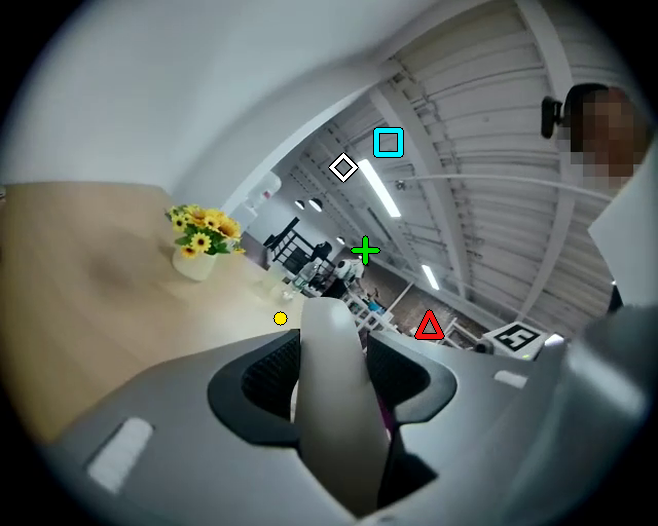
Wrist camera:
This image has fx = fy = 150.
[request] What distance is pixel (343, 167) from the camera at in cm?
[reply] 311
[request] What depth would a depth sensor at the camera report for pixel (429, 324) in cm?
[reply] 390
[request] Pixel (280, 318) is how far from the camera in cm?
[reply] 49
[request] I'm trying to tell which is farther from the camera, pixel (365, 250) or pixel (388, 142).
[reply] pixel (365, 250)
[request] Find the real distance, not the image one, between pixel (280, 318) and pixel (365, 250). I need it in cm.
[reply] 522
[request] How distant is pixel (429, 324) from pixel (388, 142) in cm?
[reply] 463
